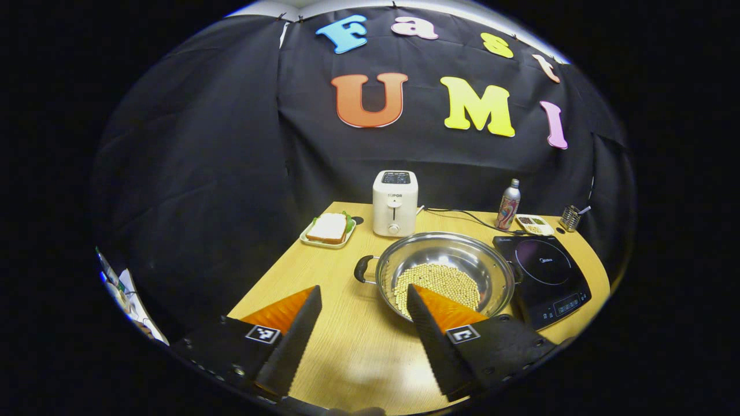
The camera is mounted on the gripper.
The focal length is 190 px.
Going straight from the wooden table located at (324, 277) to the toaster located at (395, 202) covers 26 centimetres.
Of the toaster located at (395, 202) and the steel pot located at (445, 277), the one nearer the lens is the steel pot.
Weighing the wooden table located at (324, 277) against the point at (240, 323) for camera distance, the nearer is the point at (240, 323).
